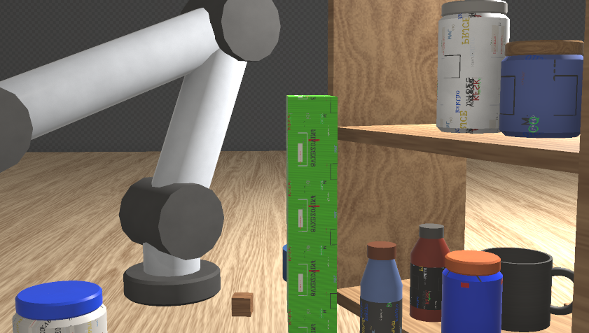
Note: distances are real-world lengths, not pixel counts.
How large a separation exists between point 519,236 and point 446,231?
0.410 m

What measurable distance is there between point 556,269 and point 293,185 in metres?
0.326

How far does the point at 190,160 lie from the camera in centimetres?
96.5

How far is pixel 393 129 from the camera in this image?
2.832 ft

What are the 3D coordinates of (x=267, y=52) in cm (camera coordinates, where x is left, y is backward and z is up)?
(4.0, -101.0, 16.9)

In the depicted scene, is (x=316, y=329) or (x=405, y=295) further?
(x=405, y=295)

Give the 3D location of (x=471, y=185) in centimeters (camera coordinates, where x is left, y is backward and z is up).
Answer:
(-54.4, -210.7, -5.7)

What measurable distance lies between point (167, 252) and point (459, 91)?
0.445 meters

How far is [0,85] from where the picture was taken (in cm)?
84.6

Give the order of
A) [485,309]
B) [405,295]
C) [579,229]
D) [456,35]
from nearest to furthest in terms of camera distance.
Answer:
[579,229], [485,309], [456,35], [405,295]

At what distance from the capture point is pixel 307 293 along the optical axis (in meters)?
0.758

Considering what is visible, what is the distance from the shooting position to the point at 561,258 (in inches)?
47.13

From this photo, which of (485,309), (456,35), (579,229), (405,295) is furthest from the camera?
(405,295)

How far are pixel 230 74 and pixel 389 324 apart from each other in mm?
457

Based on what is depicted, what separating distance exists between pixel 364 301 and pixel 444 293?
107mm

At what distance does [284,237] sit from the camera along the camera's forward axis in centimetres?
137.3

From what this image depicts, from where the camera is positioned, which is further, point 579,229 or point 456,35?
point 456,35

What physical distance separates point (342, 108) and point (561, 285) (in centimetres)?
43.8

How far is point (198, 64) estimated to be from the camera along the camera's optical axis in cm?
97.9

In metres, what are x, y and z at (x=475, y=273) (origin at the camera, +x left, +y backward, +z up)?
(-0.192, -0.728, -0.113)

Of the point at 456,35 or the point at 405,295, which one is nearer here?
the point at 456,35

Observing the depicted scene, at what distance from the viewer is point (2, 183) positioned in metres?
2.172

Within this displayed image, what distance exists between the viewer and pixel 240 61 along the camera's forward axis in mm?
1004
